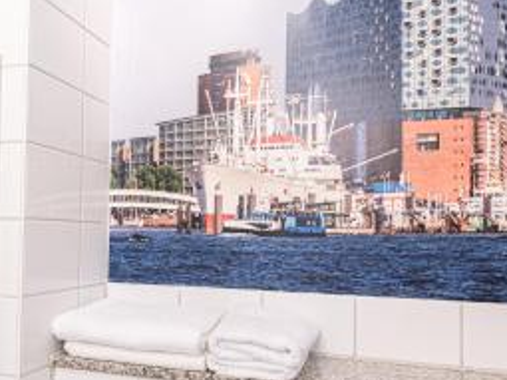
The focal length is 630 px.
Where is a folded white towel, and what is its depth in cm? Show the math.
Position in the image: (138, 327)
Edges: (52, 323), (211, 329)
Size in the image = √((211 - 52)² + (329 - 323)²) = 159 px
Physical size ≈ 30.7 cm
Distance = focal length · physical size / size in the image = 630 · 30.7 / 159 = 121.6 cm
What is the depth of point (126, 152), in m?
1.522
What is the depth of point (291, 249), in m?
1.372
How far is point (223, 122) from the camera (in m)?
1.447
